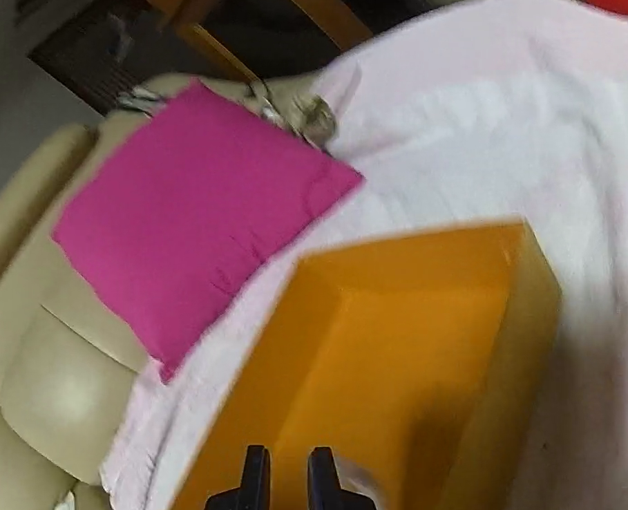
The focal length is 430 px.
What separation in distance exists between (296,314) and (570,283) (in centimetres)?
20.9

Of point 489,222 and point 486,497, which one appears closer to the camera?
point 486,497

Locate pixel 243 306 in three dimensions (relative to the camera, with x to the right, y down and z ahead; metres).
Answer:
(-0.090, 0.065, 0.534)

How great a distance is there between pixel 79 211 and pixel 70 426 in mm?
367

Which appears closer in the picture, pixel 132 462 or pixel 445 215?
pixel 445 215

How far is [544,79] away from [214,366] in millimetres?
509

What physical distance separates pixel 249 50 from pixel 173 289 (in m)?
0.757

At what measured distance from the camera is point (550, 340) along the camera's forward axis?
0.670ft

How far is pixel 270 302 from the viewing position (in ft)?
1.639

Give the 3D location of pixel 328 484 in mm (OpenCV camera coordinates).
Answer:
(4, 55, 91)

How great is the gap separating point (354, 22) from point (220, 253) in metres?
0.631

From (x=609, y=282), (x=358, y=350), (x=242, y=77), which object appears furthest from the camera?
(x=242, y=77)

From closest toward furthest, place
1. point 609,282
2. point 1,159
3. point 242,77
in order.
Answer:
point 609,282
point 242,77
point 1,159

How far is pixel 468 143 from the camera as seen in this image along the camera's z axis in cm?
43.9

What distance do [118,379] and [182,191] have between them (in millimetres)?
317

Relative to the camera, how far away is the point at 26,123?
349.6cm

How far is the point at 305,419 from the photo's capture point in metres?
0.310

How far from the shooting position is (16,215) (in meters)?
0.731

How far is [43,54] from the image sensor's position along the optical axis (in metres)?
3.593

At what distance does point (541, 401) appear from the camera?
0.634 ft

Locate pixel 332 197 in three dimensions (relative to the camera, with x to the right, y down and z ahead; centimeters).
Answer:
(2.5, -7.5, 55.3)

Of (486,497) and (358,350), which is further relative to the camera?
(358,350)

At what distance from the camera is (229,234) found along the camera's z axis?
0.551 metres
